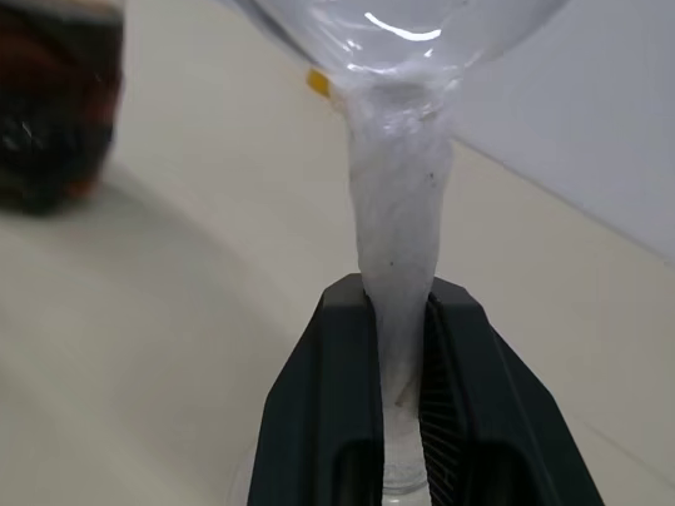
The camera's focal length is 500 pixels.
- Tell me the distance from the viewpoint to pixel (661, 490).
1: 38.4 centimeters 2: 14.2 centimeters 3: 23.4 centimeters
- 3
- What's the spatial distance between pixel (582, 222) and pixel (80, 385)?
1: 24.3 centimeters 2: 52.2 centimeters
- 2
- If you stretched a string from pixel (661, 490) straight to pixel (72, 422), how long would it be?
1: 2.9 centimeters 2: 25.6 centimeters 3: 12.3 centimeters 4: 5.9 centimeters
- 2
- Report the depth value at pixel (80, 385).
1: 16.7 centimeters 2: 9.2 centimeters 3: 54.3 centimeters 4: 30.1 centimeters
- 1
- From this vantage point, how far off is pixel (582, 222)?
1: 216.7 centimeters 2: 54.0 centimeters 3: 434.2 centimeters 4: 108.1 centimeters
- 2
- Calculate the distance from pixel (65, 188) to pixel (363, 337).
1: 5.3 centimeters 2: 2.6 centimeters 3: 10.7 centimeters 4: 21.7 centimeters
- 4
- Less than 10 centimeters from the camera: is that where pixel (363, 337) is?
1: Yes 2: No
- 1
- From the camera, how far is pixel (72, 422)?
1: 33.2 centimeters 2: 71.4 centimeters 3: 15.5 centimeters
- 3
